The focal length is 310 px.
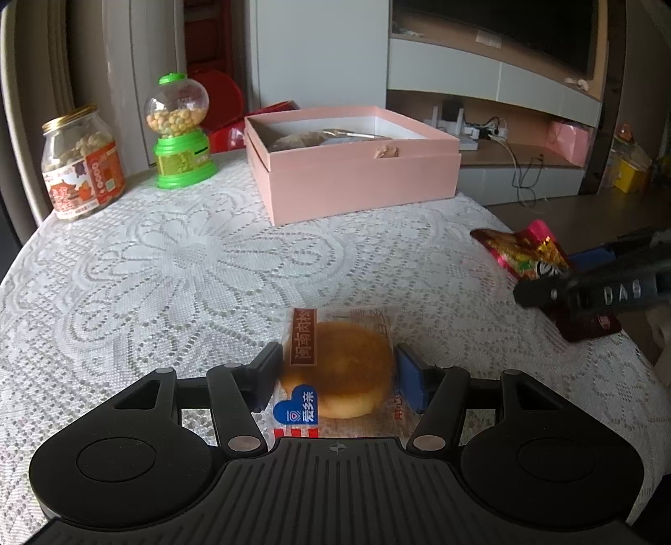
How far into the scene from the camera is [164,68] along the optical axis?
1.868 ft

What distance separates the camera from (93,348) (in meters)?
0.16

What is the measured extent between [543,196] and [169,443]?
204.5cm

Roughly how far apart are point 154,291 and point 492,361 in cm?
22.7

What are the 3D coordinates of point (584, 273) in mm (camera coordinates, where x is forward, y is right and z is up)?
(129, 133, 2)

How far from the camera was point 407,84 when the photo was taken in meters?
0.95

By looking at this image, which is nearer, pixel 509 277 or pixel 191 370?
pixel 191 370

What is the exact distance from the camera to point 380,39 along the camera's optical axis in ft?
2.62

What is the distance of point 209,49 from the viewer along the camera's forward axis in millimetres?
875

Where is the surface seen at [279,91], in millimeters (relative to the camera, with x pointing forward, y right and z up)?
(835, -170, 567)

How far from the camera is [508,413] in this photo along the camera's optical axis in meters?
0.06

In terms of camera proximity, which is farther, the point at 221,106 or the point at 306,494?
the point at 221,106

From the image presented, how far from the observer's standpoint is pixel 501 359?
6.24 inches

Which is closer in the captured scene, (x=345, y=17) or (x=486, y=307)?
(x=486, y=307)

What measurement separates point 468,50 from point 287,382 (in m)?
1.36

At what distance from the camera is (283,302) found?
19.6 cm

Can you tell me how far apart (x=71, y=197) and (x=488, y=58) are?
1412 millimetres

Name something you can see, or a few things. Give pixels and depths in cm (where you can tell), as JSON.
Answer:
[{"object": "wrapped bun", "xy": [339, 369], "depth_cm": 12.7}, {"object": "green candy dispenser", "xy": [180, 130], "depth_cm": 32.3}, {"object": "lace tablecloth", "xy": [167, 268]}]
